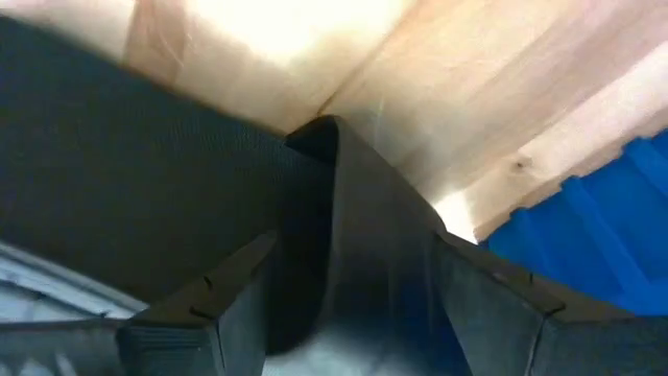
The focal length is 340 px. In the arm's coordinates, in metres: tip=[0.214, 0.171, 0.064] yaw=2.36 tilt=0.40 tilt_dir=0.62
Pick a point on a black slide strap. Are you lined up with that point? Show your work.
Black slide strap: pixel (355, 240)
Spot straight below the gripper: (365, 244)
Error right in the image ≈ -0.004 m
Error up in the image ≈ 0.009 m
Image right, in the arm's axes = (cos(yaw), sin(yaw)) = (cos(2.36), sin(2.36)) = (-0.710, 0.704)
Image up, in the arm's axes = (-sin(yaw), cos(yaw)) = (-0.704, -0.710)
Move = error right × image right + error up × image up = -0.004 × (-0.710, 0.704) + 0.009 × (-0.704, -0.710) = (-0.003, -0.009) m
New position = tip + move = (0.214, 0.171) + (-0.003, -0.009) = (0.211, 0.162) m
Distance to move = √((-0.003)² + (-0.009)²) = 0.009 m
Lined up (within 0.02 m)? 0.009 < 0.02, so yes
